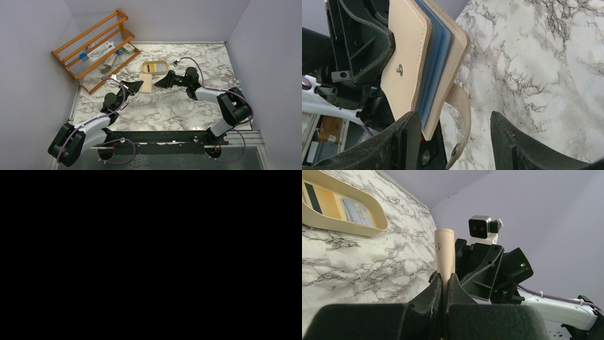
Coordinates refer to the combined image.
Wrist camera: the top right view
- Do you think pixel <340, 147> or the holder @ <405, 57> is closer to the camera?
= holder @ <405, 57>
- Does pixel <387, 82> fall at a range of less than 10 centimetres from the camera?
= no
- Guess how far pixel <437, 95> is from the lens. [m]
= 0.16
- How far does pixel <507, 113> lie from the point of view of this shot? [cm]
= 36
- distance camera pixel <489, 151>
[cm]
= 36
